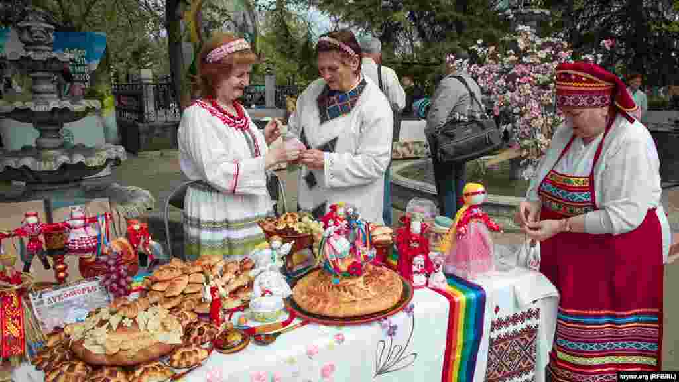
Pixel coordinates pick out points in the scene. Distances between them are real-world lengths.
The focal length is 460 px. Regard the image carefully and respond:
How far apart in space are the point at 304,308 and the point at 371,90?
4.57 feet

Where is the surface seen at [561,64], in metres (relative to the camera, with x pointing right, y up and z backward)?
(0.96, 0.55, -1.97)

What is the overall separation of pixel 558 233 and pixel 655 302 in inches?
20.5

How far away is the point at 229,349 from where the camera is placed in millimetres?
1501

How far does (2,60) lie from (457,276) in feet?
31.6

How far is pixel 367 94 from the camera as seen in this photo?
2.59 metres

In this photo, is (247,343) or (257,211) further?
(257,211)

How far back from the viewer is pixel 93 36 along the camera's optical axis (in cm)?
956

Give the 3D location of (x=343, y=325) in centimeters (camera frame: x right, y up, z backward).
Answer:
(2, -49, -165)

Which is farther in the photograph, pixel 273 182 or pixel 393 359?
pixel 273 182

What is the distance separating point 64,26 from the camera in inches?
348

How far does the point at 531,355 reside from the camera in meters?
2.14

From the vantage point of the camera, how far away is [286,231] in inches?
78.0

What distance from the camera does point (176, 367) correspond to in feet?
4.63

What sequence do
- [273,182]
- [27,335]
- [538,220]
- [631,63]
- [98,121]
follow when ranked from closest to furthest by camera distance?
[27,335] < [538,220] < [273,182] < [98,121] < [631,63]

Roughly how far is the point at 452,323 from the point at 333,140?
1.22 meters

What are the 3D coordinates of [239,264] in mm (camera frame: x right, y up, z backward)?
(-444, -324, -2012)

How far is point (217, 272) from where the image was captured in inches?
72.7

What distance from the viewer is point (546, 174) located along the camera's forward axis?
2.22m

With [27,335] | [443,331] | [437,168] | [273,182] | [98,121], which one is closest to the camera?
[27,335]

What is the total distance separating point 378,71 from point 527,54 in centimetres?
252

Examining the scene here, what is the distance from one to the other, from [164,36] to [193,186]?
13567 millimetres

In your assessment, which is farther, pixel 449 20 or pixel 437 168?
pixel 449 20
